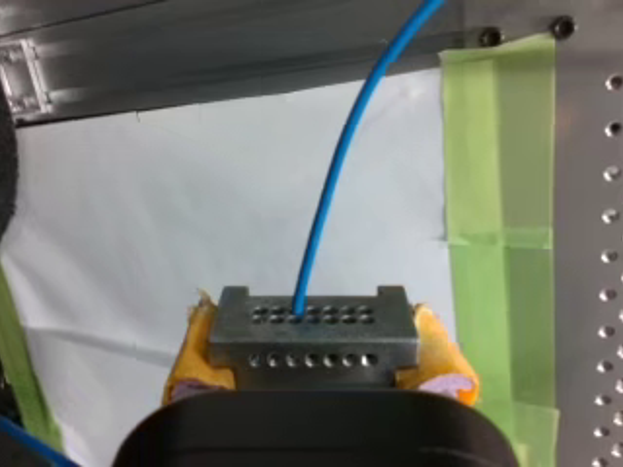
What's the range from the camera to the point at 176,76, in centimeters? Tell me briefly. 35.4 centimeters.
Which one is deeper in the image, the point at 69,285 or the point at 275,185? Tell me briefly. The point at 69,285 is the farther one.
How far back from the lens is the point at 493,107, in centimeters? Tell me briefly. Roughly 28.1 centimeters.
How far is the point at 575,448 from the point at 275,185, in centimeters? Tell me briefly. Roughly 22.2 centimeters.
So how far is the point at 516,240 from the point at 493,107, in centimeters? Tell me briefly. Straight line: 6.7 centimeters.
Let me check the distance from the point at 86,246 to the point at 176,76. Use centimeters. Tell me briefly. They're about 15.5 centimeters apart.
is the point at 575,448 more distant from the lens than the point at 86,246 No.
